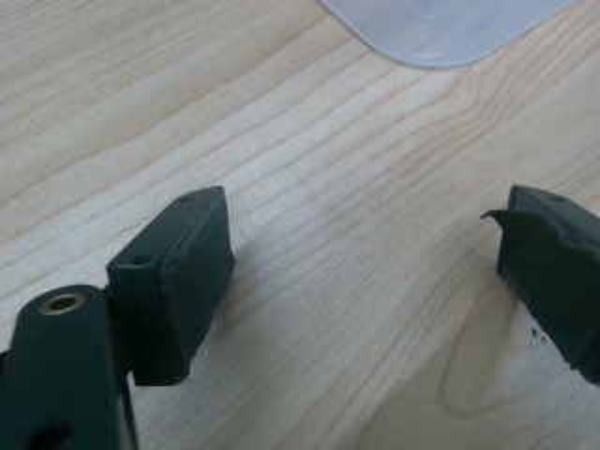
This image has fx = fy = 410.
As far as I can tell, the toolbox seen at (447,29) is 13.7cm from the camera.
Between pixel (381,394) and pixel (392,124), the lens is nearest to pixel (381,394).
In this image, the depth of pixel (452,269) is roughly 10.3cm.
Pixel (582,132) is at a depth of 11.7cm.
The z-distance from the camera to pixel (21,287) is 11.1cm.
Straight-line distance, pixel (392,124) to the toolbox seen at (447,29): 4.6cm.
The direct distance between pixel (582,132) and pixel (452,269) works out to 6.4cm.
